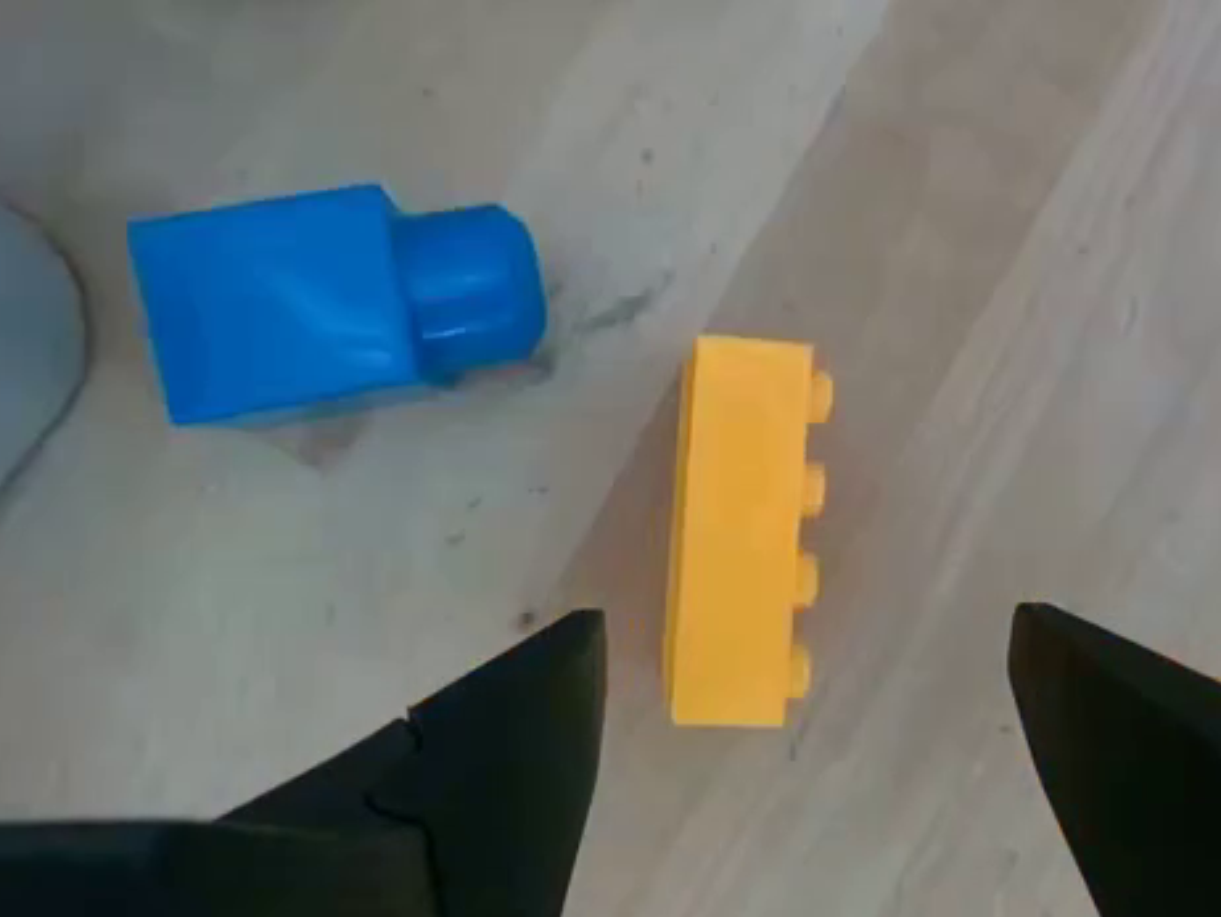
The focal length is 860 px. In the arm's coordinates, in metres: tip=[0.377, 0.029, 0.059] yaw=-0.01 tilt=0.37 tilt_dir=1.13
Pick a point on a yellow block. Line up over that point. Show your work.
Yellow block: pixel (741, 566)
Spot straight below the gripper: (757, 598)
Gap right in the picture ≈ -0.002 m
Gap up in the picture ≈ 0.005 m
Picture right, in the arm's axes = (cos(yaw), sin(yaw)) = (cos(-0.01), sin(-0.01)) = (1.000, -0.010)
Picture up, in the arm's axes = (-sin(yaw), cos(yaw)) = (0.010, 1.000)
Move = gap right * picture right + gap up * picture up = -0.002 * (1.000, -0.010) + 0.005 * (0.010, 1.000) = (-0.002, 0.005) m
New position = tip + move = (0.377, 0.029) + (-0.002, 0.005) = (0.375, 0.034) m
Distance to move = sqrt((-0.002)^2 + 0.005^2) = 0.005 m
Lined up already (within 0.02 m)? 0.005 < 0.02, so yes
